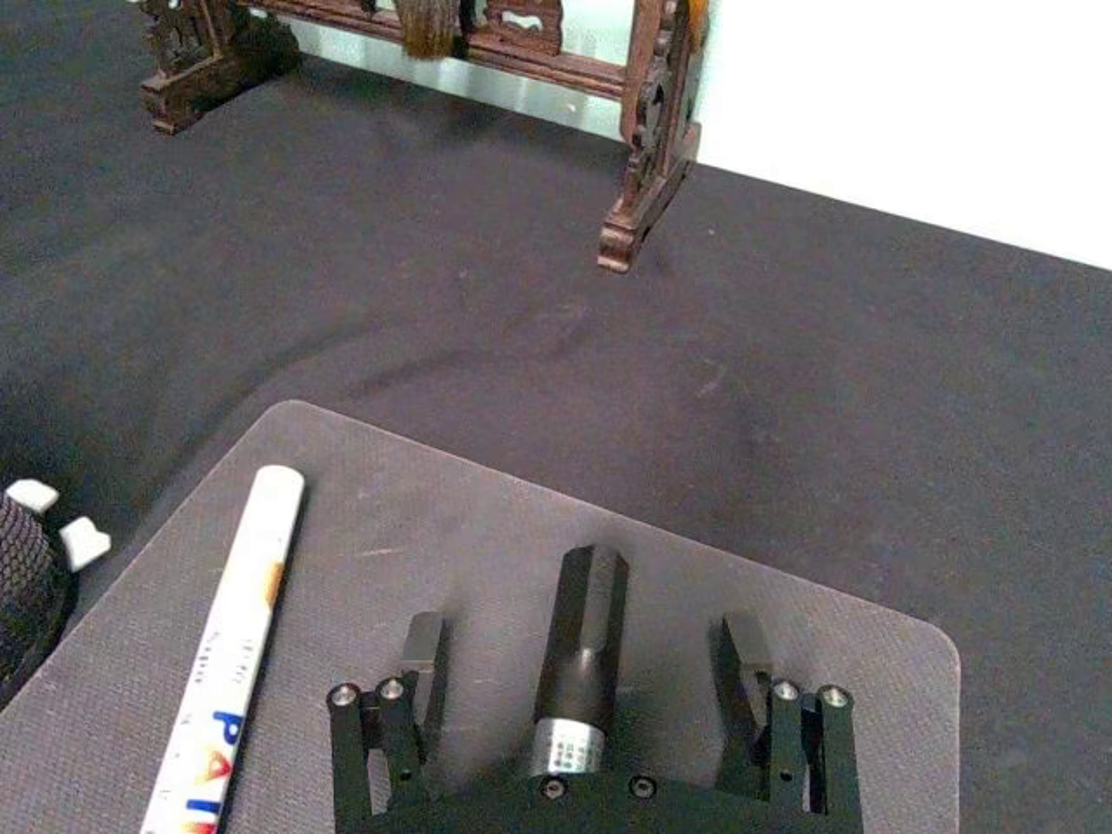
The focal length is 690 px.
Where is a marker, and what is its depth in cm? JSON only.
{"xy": [225, 680], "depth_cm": 16.7}
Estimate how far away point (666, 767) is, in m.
0.168
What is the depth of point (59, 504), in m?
0.213
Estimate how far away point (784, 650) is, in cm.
18.7
